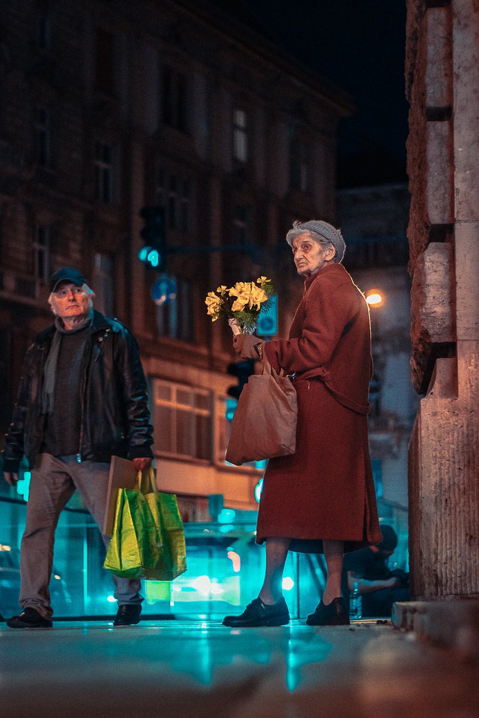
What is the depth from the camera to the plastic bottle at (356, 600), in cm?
1057.0
